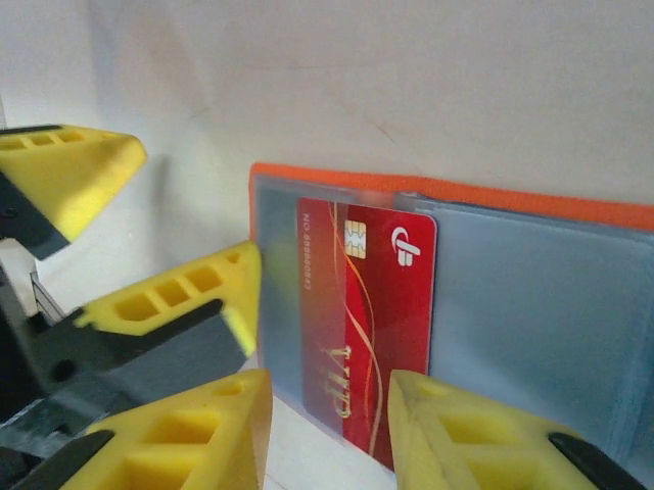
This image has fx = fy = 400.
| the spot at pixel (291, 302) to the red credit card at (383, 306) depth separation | 3.4 cm |
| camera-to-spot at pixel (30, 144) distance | 17.6 cm |
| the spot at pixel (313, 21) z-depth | 13.0 cm |
